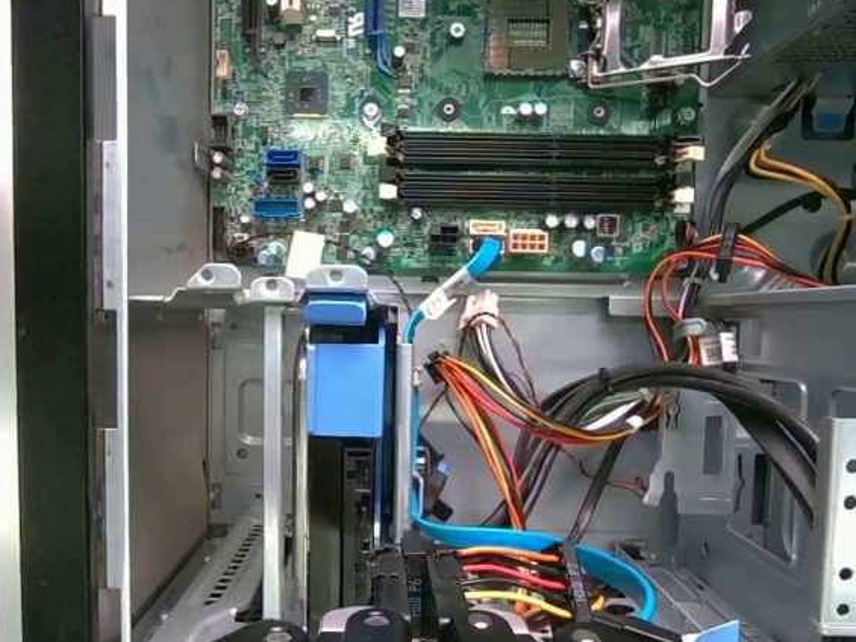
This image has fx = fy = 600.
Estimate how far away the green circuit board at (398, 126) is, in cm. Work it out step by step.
True size ≈ 23.4 cm
Edges: (232, 126), (697, 126)
Apparent size = 697 - 232 = 465 px
Depth = focal length · true size / apparent size = 600 · 23.4 / 465 = 30.2 cm
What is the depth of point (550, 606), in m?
0.173
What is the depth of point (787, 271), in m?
0.260
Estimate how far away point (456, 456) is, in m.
0.324
